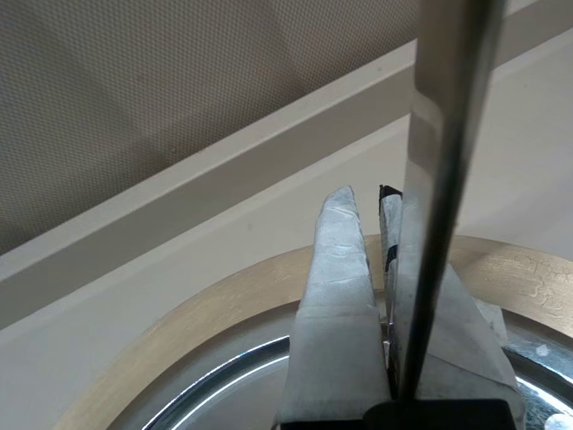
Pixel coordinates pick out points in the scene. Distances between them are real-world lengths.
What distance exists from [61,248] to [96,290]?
26mm

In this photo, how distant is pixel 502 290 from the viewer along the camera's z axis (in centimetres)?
13.8

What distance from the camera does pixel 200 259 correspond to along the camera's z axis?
0.668 ft

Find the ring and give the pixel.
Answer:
(566, 283)

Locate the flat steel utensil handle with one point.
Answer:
(438, 180)

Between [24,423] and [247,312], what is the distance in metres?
0.107

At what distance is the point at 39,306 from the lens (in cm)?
21.5

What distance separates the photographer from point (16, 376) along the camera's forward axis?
19.9cm

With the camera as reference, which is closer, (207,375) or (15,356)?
(207,375)

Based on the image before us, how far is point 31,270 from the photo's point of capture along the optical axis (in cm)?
20.2

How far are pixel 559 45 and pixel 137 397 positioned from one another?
0.885 ft

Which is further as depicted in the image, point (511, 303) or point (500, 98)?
point (500, 98)

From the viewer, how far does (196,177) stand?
20.0cm

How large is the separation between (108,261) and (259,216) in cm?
7.6

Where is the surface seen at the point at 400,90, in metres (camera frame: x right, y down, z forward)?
(0.059, -0.064, 0.208)

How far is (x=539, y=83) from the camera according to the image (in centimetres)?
20.6

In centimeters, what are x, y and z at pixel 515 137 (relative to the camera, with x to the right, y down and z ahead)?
(11.3, -3.8, 19.2)

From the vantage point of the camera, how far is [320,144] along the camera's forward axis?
0.209 m
